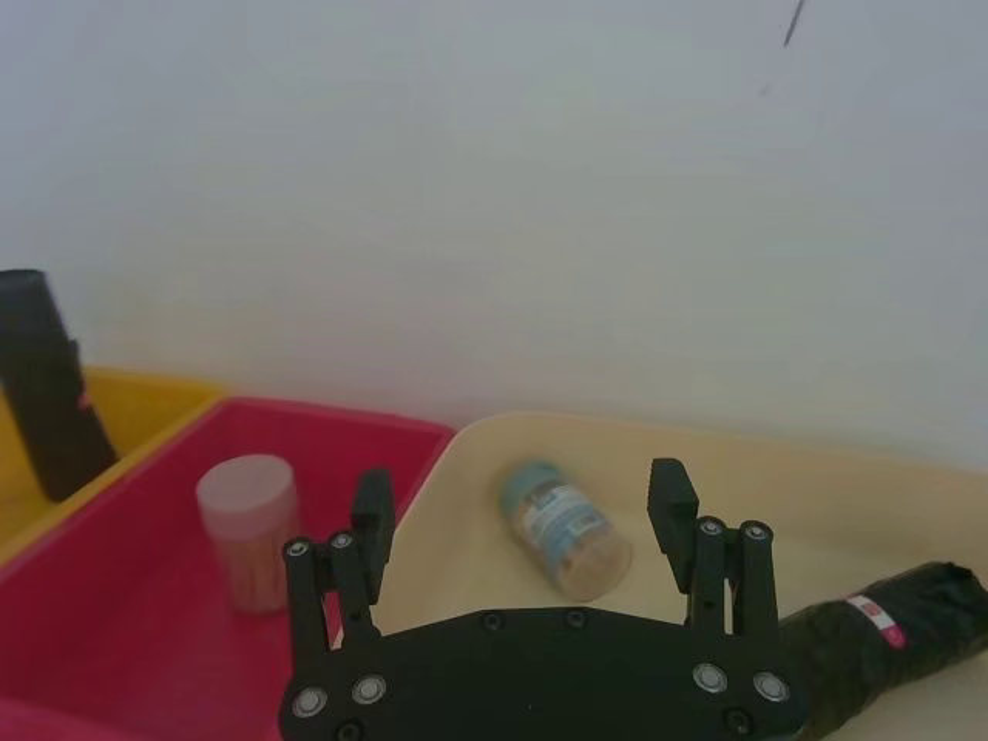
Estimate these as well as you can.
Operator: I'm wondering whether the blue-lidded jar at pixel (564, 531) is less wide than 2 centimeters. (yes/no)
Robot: No.
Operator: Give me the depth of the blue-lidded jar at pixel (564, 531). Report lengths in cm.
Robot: 36.2 centimeters.
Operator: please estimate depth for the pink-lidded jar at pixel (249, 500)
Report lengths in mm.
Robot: 315 millimeters.
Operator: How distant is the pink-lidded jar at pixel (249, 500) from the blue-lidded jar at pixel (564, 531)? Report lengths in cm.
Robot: 17.8 centimeters.
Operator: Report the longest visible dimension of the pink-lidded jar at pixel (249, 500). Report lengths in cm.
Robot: 8.9 centimeters.
